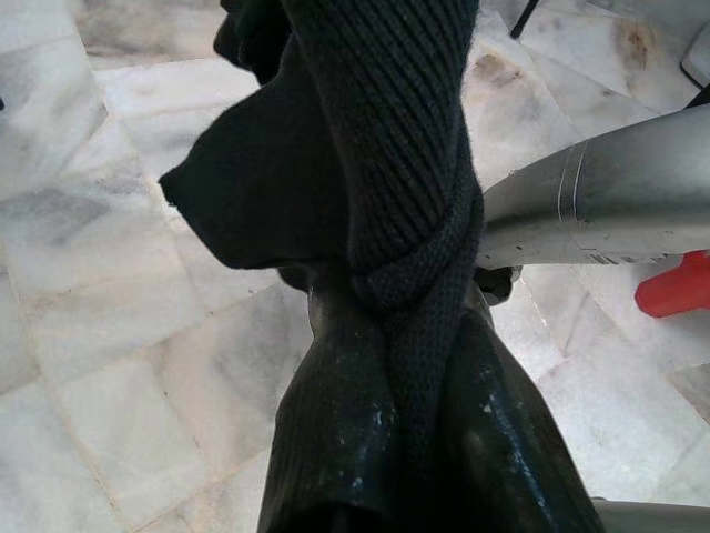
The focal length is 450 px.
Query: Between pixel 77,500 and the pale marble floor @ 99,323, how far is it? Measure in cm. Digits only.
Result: 26.9
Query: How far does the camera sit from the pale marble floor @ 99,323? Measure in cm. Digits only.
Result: 76.3
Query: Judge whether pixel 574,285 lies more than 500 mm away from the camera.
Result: Yes
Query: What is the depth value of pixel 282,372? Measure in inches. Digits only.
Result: 30.5
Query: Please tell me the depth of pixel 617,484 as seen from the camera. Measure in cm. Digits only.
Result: 78.8
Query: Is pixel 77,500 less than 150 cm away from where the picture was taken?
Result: Yes
